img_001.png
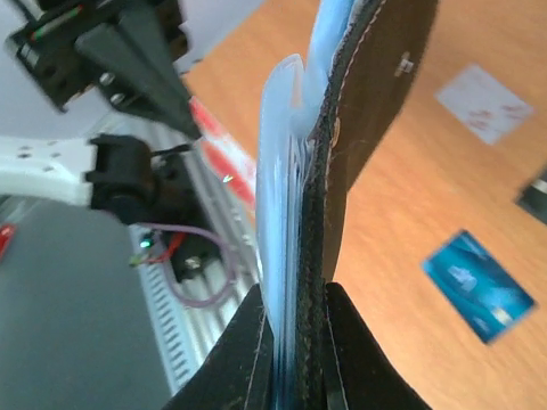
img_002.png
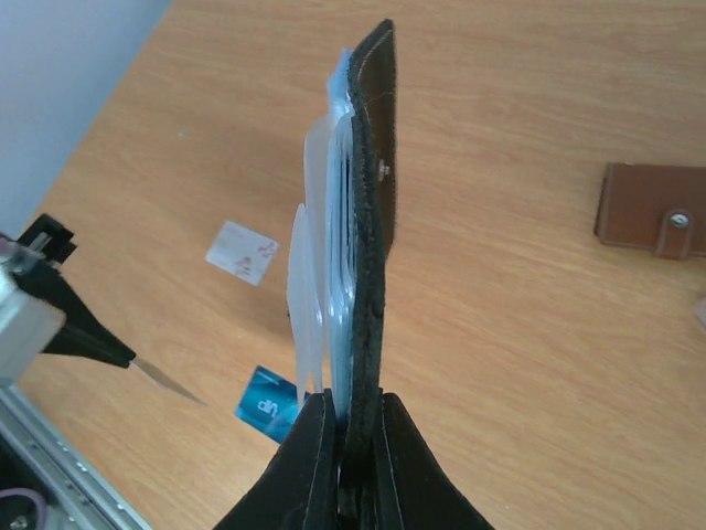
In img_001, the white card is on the right.
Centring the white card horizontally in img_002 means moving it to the right.
